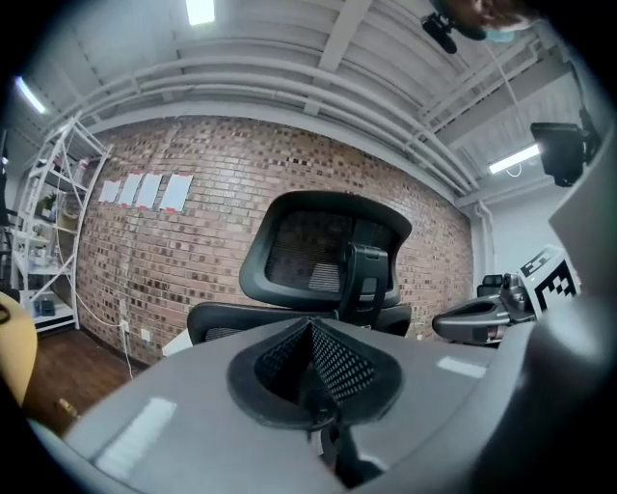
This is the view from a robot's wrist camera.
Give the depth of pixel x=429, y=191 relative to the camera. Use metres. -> 1.60m
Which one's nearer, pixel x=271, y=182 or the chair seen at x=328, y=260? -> the chair seen at x=328, y=260
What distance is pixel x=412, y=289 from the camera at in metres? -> 1.29m
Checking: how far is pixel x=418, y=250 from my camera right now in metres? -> 1.37m
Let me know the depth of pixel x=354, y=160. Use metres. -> 1.27m
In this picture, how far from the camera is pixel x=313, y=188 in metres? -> 1.11m
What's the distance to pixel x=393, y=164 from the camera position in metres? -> 1.41m
